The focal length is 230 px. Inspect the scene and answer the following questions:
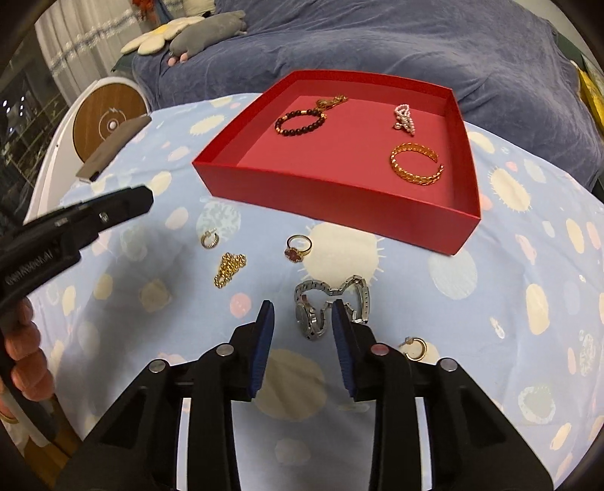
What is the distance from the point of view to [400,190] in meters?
0.198

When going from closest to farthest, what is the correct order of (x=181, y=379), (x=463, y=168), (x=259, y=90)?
(x=181, y=379), (x=463, y=168), (x=259, y=90)

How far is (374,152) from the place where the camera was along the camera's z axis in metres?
0.230

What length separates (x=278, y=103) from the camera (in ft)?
0.932

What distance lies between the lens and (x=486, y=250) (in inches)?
6.20

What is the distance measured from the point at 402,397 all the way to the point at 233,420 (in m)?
0.131

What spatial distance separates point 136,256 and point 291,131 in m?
0.233

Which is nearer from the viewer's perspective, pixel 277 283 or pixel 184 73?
pixel 277 283

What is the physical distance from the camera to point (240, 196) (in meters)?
0.209

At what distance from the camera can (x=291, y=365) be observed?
0.464 feet

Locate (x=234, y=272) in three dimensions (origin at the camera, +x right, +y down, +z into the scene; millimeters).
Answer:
(-55, 22, 183)

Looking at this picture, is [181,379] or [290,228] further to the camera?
[290,228]

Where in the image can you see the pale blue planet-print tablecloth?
(529, 264)

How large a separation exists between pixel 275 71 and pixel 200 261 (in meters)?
0.778

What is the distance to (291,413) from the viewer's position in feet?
0.406

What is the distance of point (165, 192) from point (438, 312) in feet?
1.027

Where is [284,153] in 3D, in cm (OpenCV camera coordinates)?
(-2.0, -10.4, 24.9)

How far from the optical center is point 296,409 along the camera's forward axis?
12.5 cm
